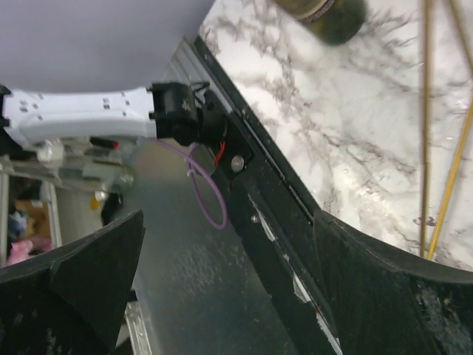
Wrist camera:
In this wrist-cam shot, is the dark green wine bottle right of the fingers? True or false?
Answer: true
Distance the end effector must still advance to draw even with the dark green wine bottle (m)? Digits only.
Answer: 0.287
